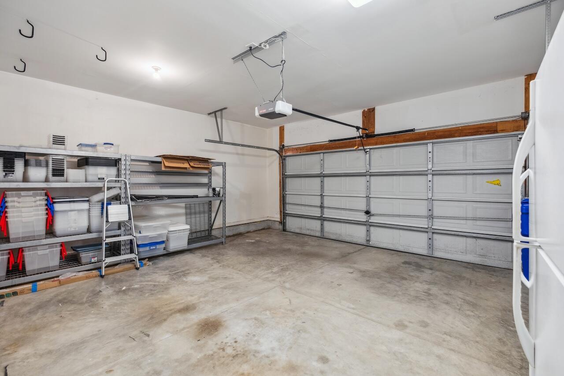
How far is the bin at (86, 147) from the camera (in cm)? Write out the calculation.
Edge pixels: (76, 146), (96, 147)
True size ≈ 31.7 cm
Size in pixels = √((96 − 76)² + (147 − 146)²) = 20 px
Focal length ≈ 230 px
Depth = focal length × true size / size in pixels = 230 × 31.7 / 20 = 364.6 cm
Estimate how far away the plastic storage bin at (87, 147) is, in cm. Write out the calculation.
Edge pixels: (76, 146), (96, 148)
True size ≈ 31.0 cm
Size in pixels = √((96 − 76)² + (148 − 146)²) = 20 px
Depth = focal length × true size / size in pixels = 230 × 31.0 / 20 = 356.5 cm
